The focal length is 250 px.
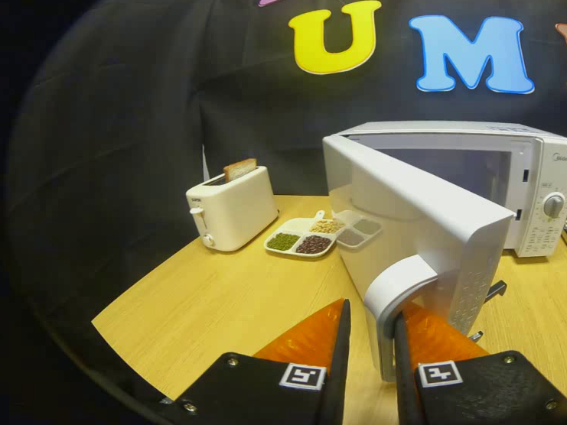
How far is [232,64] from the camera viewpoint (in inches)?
31.20

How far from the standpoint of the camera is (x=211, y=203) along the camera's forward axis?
1.718 ft

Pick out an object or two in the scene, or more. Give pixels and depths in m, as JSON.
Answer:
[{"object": "white box-shaped microwave", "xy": [532, 177], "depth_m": 0.221}, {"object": "light wooden table", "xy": [219, 299], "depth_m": 0.431}]

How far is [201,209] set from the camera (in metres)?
0.538

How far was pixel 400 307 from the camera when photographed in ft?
0.349

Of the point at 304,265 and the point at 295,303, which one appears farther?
the point at 304,265

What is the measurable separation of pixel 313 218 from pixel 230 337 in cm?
41.2

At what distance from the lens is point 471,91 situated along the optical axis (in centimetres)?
45.0

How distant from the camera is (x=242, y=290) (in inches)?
17.53

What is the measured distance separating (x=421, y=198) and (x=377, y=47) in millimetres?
709

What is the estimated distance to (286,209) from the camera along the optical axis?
2.546 ft

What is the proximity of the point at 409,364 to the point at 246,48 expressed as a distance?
1.038m

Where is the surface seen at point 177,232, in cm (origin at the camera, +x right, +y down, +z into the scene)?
(-42.3, 9.0, 92.0)

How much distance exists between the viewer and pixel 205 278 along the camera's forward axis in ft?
1.665

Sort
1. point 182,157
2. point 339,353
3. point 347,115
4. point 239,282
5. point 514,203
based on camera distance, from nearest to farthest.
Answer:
point 339,353, point 514,203, point 239,282, point 347,115, point 182,157

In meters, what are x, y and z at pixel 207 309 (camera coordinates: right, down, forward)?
(-0.151, 0.193, 0.410)

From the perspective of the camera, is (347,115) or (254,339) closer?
(254,339)

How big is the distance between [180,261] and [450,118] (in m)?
0.839
